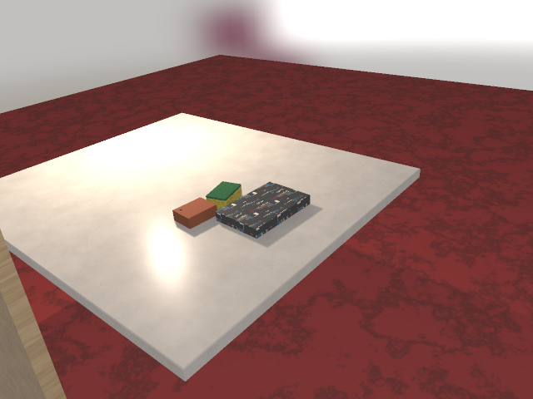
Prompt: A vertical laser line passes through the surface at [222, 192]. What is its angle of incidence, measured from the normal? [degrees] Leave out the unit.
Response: 0

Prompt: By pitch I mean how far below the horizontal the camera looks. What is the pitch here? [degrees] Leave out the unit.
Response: 28

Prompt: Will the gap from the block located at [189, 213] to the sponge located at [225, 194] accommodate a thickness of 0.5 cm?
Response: yes

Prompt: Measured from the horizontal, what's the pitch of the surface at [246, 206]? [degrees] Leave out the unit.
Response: 0

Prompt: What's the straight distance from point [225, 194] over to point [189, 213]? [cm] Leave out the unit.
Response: 11.3

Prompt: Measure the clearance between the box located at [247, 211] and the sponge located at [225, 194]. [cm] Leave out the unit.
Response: 1.6

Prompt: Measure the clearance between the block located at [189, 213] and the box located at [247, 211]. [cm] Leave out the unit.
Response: 1.8

